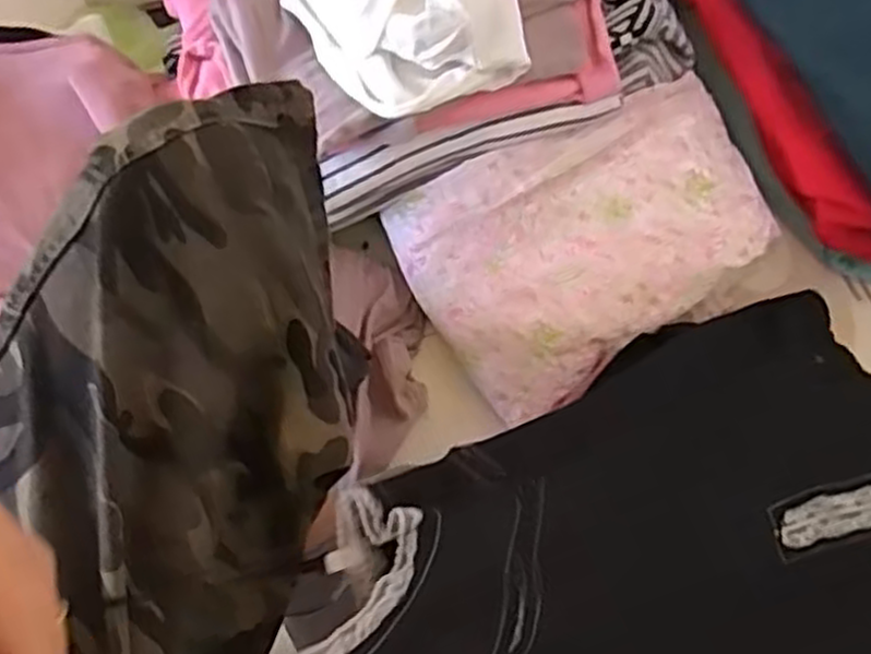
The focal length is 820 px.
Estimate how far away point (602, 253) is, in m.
0.675
